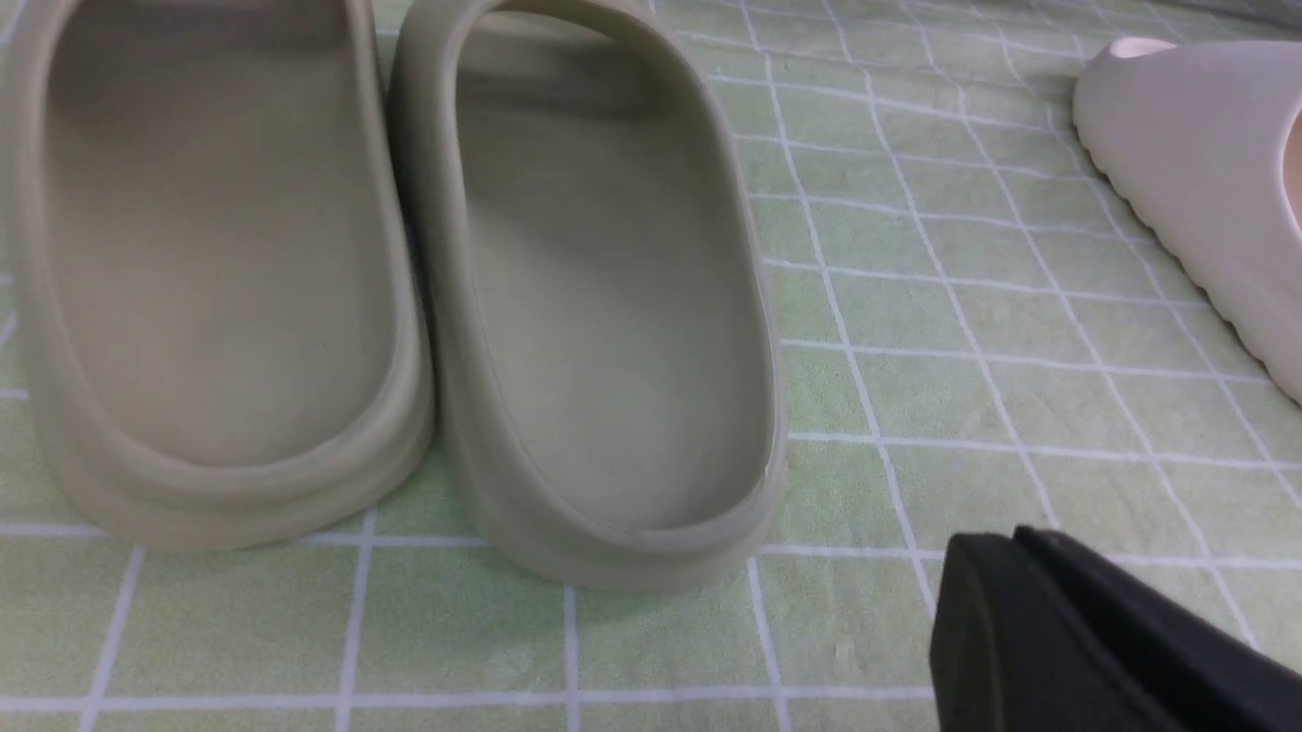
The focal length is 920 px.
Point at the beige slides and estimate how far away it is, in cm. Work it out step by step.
Location: (601, 306)
Opposite edges: (432, 315), (756, 256)
Span in the image = √((756 − 432)² + (315 − 256)²) = 329 px
Actual span ≈ 9.1 cm
Distance = focal length × actual span / span in the image = 920 × 9.1 / 329 = 25.4 cm
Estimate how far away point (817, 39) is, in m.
0.456
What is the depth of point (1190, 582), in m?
0.267
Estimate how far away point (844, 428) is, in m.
0.279
